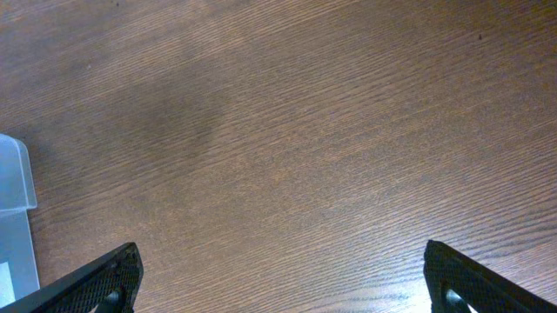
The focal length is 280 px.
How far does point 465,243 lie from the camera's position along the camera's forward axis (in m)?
0.244

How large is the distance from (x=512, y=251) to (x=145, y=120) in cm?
35.1

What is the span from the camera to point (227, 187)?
25.9 centimetres

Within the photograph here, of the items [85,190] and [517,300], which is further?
[85,190]

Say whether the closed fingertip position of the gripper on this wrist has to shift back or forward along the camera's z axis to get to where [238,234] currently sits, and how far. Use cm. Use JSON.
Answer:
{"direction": "forward", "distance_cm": 15.7}

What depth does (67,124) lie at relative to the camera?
0.273m

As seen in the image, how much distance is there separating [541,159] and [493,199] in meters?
0.059

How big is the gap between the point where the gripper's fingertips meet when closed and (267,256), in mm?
163

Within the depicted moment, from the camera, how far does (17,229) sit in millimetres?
256

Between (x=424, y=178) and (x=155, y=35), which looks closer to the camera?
(x=424, y=178)

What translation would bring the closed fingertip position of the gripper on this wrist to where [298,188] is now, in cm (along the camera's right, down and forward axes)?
(2.0, -0.5, 16.1)

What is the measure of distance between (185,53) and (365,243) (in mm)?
247

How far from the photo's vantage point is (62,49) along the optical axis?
0.934 feet

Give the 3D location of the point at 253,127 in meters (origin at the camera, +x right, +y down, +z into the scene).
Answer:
(-0.021, -0.026, 0.266)

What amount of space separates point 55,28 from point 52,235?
0.208 meters

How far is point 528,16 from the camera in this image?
27.2 centimetres

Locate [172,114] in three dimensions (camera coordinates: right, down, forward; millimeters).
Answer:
(-99, -39, 270)

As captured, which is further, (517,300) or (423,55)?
(423,55)

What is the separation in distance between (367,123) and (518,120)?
138 mm

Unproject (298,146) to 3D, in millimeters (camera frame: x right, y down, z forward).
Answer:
(21, -8, 262)

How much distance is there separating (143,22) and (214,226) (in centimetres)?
21.8

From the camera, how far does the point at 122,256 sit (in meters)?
0.086

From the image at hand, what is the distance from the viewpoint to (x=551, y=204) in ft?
0.809

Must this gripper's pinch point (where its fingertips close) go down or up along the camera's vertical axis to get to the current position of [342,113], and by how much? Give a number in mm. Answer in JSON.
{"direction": "up", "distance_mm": 74}

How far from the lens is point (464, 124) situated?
10.20 inches
